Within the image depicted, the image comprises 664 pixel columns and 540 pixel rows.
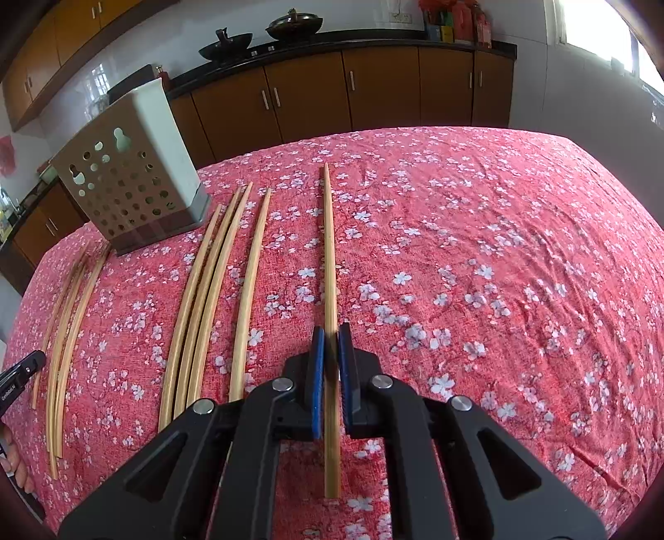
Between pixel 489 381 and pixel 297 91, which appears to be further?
pixel 297 91

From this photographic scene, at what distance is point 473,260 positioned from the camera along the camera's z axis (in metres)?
0.149

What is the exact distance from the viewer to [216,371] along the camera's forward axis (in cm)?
12.5

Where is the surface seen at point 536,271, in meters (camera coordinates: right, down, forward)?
(0.140, 0.001, 0.134)

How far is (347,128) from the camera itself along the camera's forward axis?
123.1 centimetres

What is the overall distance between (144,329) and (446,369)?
0.650 ft

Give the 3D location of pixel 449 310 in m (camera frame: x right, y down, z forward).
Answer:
(0.065, 0.022, 0.130)

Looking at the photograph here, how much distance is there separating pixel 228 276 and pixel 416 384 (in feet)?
0.450

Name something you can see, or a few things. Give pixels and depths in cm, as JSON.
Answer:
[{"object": "holder", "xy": [129, 183], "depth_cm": 16.2}]

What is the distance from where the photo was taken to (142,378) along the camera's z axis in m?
0.123

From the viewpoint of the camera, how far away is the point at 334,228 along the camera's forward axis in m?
0.186

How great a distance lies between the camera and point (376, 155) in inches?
10.14

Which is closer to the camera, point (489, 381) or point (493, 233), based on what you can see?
point (489, 381)

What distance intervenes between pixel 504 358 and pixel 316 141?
0.306 metres

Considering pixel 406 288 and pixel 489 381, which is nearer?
pixel 489 381

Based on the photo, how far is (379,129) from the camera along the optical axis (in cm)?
30.8

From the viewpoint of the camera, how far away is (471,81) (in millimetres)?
1039

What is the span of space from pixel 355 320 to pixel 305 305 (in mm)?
31
